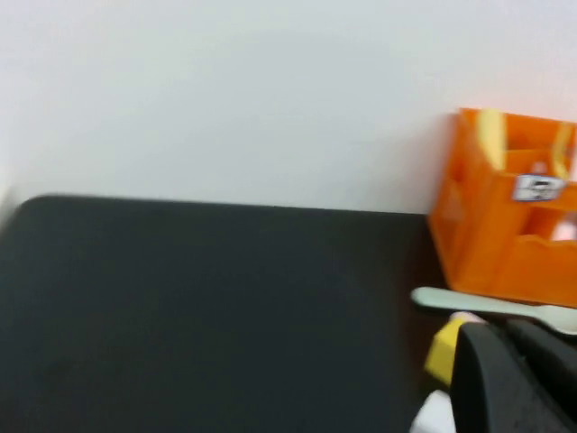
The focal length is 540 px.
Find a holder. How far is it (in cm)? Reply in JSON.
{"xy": [487, 234], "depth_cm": 45.3}
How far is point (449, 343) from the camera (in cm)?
39.0
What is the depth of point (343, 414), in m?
0.37
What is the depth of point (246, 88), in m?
0.52
